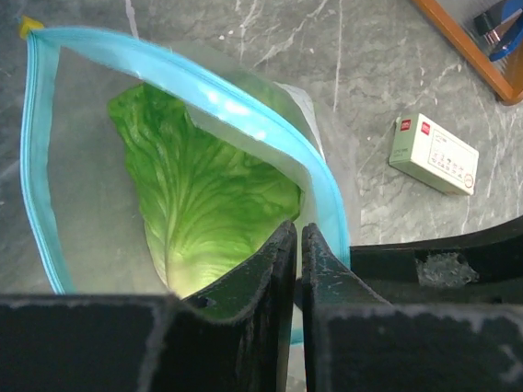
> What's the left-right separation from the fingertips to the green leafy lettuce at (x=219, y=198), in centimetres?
left: 4.9 cm
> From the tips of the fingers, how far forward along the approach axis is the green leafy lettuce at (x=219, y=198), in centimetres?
5.6 cm
